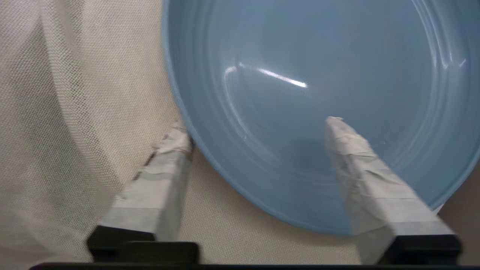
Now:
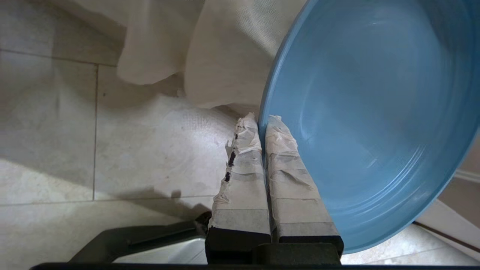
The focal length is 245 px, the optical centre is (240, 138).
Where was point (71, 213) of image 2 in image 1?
out of view
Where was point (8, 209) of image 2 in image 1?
out of view
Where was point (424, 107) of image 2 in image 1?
out of view
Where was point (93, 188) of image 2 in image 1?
out of view
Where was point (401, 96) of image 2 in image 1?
out of view
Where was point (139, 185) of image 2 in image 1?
out of view
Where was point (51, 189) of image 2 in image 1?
out of view
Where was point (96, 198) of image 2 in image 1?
out of view
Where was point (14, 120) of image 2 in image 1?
out of view
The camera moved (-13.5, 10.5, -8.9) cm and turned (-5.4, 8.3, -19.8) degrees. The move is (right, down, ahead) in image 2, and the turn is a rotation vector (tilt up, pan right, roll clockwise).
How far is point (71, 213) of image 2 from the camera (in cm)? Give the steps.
In image 1: out of view, so can't triangulate
Depth by eye ≈ 57.7 cm
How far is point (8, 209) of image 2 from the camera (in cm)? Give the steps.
In image 1: out of view, so can't triangulate
Depth by eye ≈ 53.1 cm
